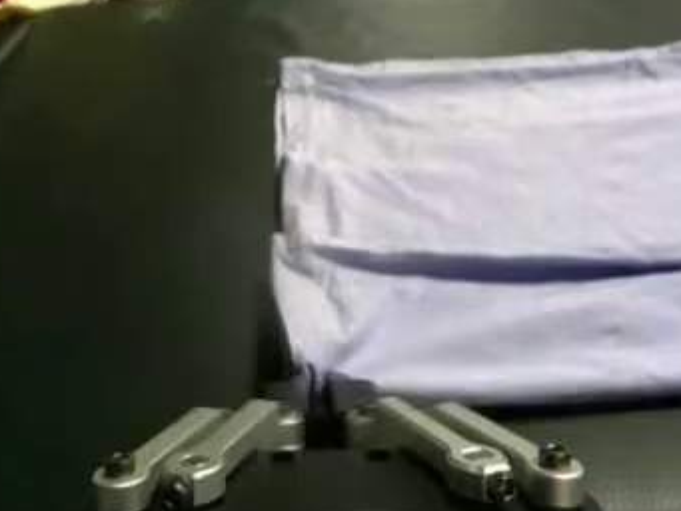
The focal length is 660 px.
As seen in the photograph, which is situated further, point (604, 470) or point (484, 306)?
point (484, 306)

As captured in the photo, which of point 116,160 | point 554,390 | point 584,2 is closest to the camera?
point 554,390

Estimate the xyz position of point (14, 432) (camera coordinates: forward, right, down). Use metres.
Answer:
(0.248, -0.127, 0.069)

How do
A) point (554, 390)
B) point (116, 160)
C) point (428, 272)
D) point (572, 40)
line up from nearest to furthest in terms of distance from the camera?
point (554, 390)
point (428, 272)
point (116, 160)
point (572, 40)

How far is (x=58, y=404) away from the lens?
0.847 feet

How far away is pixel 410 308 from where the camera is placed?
0.285 m

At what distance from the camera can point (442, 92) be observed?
0.435 metres

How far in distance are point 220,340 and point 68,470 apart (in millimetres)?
79

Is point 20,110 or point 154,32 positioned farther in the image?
point 154,32

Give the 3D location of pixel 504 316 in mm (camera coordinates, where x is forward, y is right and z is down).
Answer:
(283, 68, 25)

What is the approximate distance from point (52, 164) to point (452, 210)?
25.1 centimetres

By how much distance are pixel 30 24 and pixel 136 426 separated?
505 mm

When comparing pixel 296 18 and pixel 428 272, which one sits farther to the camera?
pixel 296 18

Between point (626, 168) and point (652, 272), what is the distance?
7.9 centimetres

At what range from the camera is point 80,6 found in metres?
0.632

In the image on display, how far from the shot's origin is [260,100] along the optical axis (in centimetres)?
45.7

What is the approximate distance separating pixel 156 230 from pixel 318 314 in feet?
0.380

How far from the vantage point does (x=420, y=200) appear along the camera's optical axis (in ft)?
1.101

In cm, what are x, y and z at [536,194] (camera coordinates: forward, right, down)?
(34.2, 9.9, -3.1)

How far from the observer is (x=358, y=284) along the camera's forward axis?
0.960 feet

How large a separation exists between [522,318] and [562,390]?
33 millimetres

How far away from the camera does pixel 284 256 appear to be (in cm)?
30.4

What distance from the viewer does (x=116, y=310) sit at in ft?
0.975
